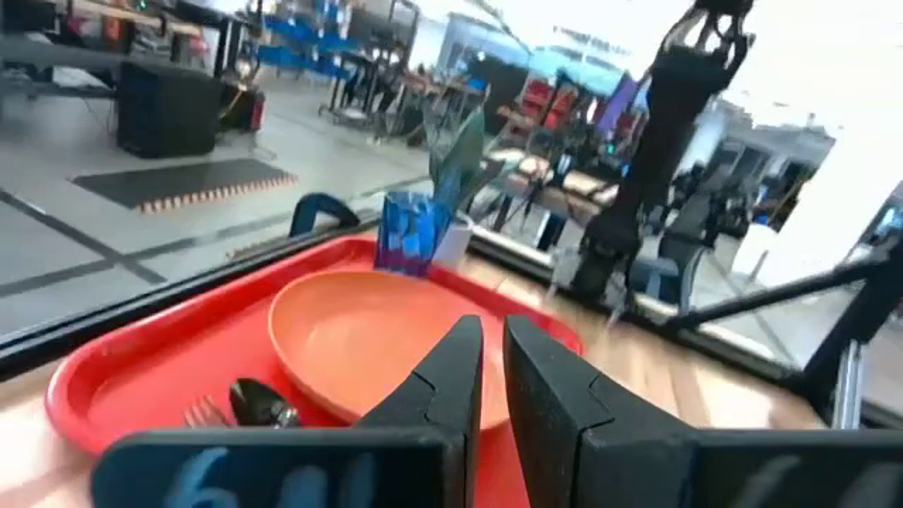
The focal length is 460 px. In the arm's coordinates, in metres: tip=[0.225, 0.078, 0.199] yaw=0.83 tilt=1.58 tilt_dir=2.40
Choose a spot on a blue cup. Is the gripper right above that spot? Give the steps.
Blue cup: at (415, 223)
Where the gripper would land: below the image
Gap right in the image ≈ -0.030 m
Gap up in the image ≈ 0.430 m
Image right, in the arm's axes = (cos(yaw), sin(yaw)) = (cos(0.83), sin(0.83)) = (0.675, 0.738)
Image up, in the arm's axes = (-sin(yaw), cos(yaw)) = (-0.738, 0.675)
Move = gap right × image right + gap up × image up = -0.030 × (0.675, 0.738) + 0.430 × (-0.738, 0.675) = (-0.338, 0.268) m
Goal = tip + move = (0.225, 0.078) + (-0.338, 0.268) = (-0.113, 0.346) m
Distance to move = √((-0.338)² + 0.268²) = 0.431 m
Lined up (within 0.02 m)? 0.431 ≥ 0.02, so no
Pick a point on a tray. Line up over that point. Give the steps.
Tray: at (127, 383)
Where the gripper would land: below the image
Gap right in the image ≈ -0.192 m
Gap up in the image ≈ 0.176 m
Image right, in the arm's axes = (cos(yaw), sin(yaw)) = (cos(0.83), sin(0.83)) = (0.675, 0.738)
Image up, in the arm's axes = (-sin(yaw), cos(yaw)) = (-0.738, 0.675)
Move = gap right × image right + gap up × image up = -0.192 × (0.675, 0.738) + 0.176 × (-0.738, 0.675) = (-0.259, -0.023) m
Goal = tip + move = (0.225, 0.078) + (-0.259, -0.023) = (-0.034, 0.055) m
Distance to move = √((-0.259)² + (-0.023)²) = 0.260 m
Lined up already (within 0.02 m)? 0.260 ≥ 0.02, so no
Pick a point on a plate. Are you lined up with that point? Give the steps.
Plate: at (359, 322)
Where the gripper would land: below the image
Gap right in the image ≈ -0.057 m
Gap up in the image ≈ 0.329 m
Image right, in the arm's axes = (cos(yaw), sin(yaw)) = (cos(0.83), sin(0.83)) = (0.675, 0.738)
Image up, in the arm's axes = (-sin(yaw), cos(yaw)) = (-0.738, 0.675)
Move = gap right × image right + gap up × image up = -0.057 × (0.675, 0.738) + 0.329 × (-0.738, 0.675) = (-0.281, 0.180) m
Goal = tip + move = (0.225, 0.078) + (-0.281, 0.180) = (-0.056, 0.258) m
Distance to move = √((-0.281)² + 0.180²) = 0.334 m
Lined up (within 0.02 m)? 0.334 ≥ 0.02, so no
